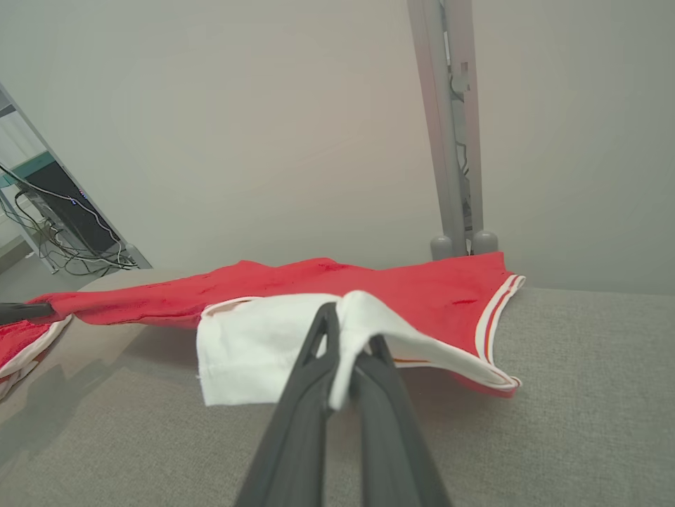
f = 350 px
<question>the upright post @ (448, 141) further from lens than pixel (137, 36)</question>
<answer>No.</answer>
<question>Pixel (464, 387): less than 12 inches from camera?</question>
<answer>Yes.</answer>
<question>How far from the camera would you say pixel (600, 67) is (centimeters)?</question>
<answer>Around 38.7 centimeters.</answer>
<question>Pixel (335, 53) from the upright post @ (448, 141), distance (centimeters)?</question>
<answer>Around 19.6 centimeters.</answer>
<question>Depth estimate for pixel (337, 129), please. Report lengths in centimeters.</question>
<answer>Around 55.8 centimeters.</answer>
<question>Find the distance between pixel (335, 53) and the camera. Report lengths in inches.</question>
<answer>Around 19.3 inches.</answer>
